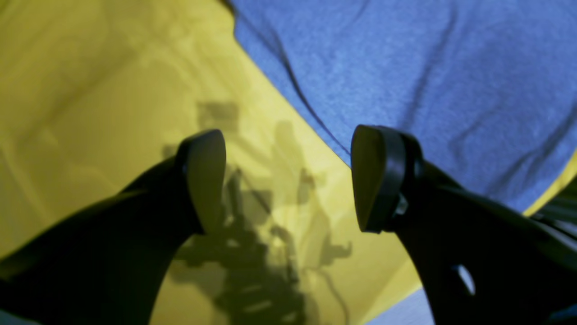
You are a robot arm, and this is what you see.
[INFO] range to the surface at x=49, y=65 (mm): 224
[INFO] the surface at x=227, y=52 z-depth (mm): 235
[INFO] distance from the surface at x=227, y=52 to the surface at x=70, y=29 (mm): 146
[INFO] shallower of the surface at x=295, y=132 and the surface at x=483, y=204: surface at x=483, y=204
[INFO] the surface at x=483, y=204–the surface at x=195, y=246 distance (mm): 245
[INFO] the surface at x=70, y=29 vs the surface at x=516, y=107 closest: surface at x=70, y=29
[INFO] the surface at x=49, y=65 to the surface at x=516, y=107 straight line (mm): 478
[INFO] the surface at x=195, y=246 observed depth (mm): 243
